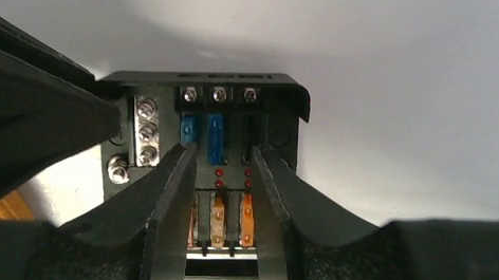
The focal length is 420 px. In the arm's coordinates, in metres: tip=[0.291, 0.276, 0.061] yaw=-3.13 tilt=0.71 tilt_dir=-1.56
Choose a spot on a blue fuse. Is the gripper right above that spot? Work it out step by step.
Blue fuse: pixel (217, 123)
Where the gripper would land: (216, 139)
Error right in the picture: about 0.001 m
Error up in the picture: about 0.007 m
Picture right, in the arm's axes = (cos(yaw), sin(yaw)) = (cos(-3.13), sin(-3.13)) = (-1.000, -0.012)
Picture up, in the arm's axes = (-sin(yaw), cos(yaw)) = (0.012, -1.000)
Move = error right * picture right + error up * picture up = 0.001 * (-1.000, -0.012) + 0.007 * (0.012, -1.000) = (-0.001, -0.007) m
New position = tip + move = (0.291, 0.276) + (-0.001, -0.007) = (0.290, 0.269) m
Distance to move = sqrt((-0.001)^2 + (-0.007)^2) = 0.007 m
Lined up (within 0.02 m)? 0.007 < 0.02, so yes
